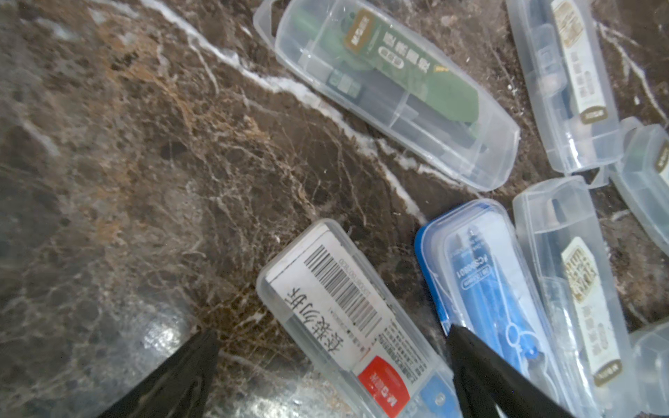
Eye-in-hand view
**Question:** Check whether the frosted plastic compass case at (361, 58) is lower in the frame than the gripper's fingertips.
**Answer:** No.

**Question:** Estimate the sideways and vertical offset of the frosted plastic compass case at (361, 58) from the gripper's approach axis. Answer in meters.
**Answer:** Go 0.013m to the right and 0.097m up.

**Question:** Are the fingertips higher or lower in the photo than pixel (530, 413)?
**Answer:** In the photo, the fingertips appear higher than pixel (530, 413).

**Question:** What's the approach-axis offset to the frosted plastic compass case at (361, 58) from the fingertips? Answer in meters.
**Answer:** Close to 0.058m.

